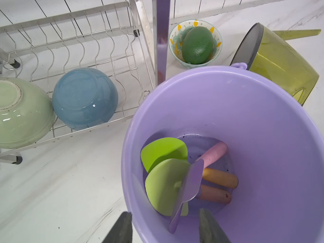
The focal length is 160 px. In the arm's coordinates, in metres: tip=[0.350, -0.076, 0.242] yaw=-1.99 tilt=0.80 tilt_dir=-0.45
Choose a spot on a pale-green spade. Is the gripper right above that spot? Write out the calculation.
Pale-green spade: pixel (164, 185)
Where the gripper would land: (156, 195)
Offset right in the image ≈ 0.010 m
Offset up in the image ≈ 0.017 m
Image right, in the arm's axes = (cos(yaw), sin(yaw)) = (cos(-1.99), sin(-1.99)) = (-0.407, -0.913)
Image up, in the arm's axes = (-sin(yaw), cos(yaw)) = (0.913, -0.407)
Move = offset right × image right + offset up × image up = 0.010 × (-0.407, -0.913) + 0.017 × (0.913, -0.407) = (0.011, -0.016) m
New position = tip + move = (0.350, -0.076) + (0.011, -0.016) = (0.361, -0.092) m
Length of the move = √(0.011² + (-0.016)²) = 0.019 m
Lined up (within 0.02 m)? 0.019 < 0.02, so yes
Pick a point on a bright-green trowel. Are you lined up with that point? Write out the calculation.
Bright-green trowel: pixel (163, 151)
Where the gripper would land: (156, 195)
Offset right in the image ≈ 0.008 m
Offset up in the image ≈ 0.060 m
Image right, in the arm's axes = (cos(yaw), sin(yaw)) = (cos(-1.99), sin(-1.99)) = (-0.407, -0.913)
Image up, in the arm's axes = (-sin(yaw), cos(yaw)) = (0.913, -0.407)
Move = offset right × image right + offset up × image up = 0.008 × (-0.407, -0.913) + 0.060 × (0.913, -0.407) = (0.052, -0.032) m
New position = tip + move = (0.350, -0.076) + (0.052, -0.032) = (0.402, -0.108) m
Length of the move = √(0.052² + (-0.032)²) = 0.061 m
Lined up (within 0.02 m)? 0.061 ≥ 0.02, so no
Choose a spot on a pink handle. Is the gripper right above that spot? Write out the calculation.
Pink handle: pixel (214, 152)
Where the gripper would land: (156, 195)
Offset right in the image ≈ 0.104 m
Offset up in the image ≈ 0.069 m
Image right, in the arm's axes = (cos(yaw), sin(yaw)) = (cos(-1.99), sin(-1.99)) = (-0.407, -0.913)
Image up, in the arm's axes = (-sin(yaw), cos(yaw)) = (0.913, -0.407)
Move = offset right × image right + offset up × image up = 0.104 × (-0.407, -0.913) + 0.069 × (0.913, -0.407) = (0.021, -0.123) m
New position = tip + move = (0.350, -0.076) + (0.021, -0.123) = (0.371, -0.199) m
Length of the move = √(0.021² + (-0.123)²) = 0.125 m
Lined up (within 0.02 m)? 0.125 ≥ 0.02, so no
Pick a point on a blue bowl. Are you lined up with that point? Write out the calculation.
Blue bowl: pixel (84, 99)
Where the gripper would land: (156, 195)
Offset right in the image ≈ -0.119 m
Offset up in the image ≈ 0.142 m
Image right, in the arm's axes = (cos(yaw), sin(yaw)) = (cos(-1.99), sin(-1.99)) = (-0.407, -0.913)
Image up, in the arm's axes = (-sin(yaw), cos(yaw)) = (0.913, -0.407)
Move = offset right × image right + offset up × image up = -0.119 × (-0.407, -0.913) + 0.142 × (0.913, -0.407) = (0.178, 0.051) m
New position = tip + move = (0.350, -0.076) + (0.178, 0.051) = (0.528, -0.025) m
Length of the move = √(0.178² + 0.051²) = 0.185 m
Lined up (within 0.02 m)? 0.185 ≥ 0.02, so no
